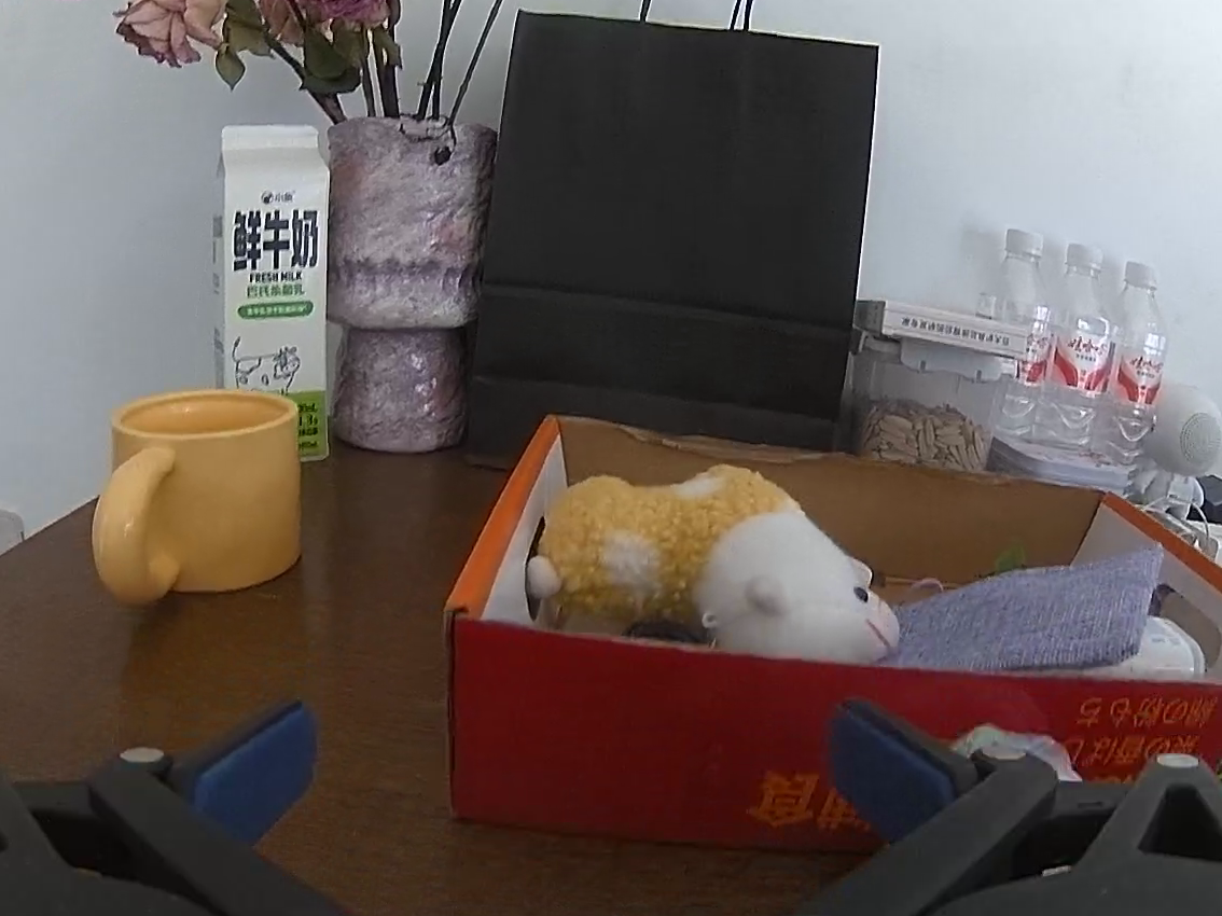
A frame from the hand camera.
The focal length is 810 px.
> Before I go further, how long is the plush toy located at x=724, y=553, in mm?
About 122 mm.
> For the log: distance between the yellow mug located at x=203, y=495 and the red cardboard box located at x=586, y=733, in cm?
Around 21.6 cm, point to point.
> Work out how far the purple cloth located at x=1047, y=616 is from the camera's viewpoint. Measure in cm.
It's roughly 22.3 cm from the lens.
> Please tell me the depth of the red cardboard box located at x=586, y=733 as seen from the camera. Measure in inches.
Looks like 8.3 in.
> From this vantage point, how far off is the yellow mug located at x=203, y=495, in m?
Approximately 0.330 m.
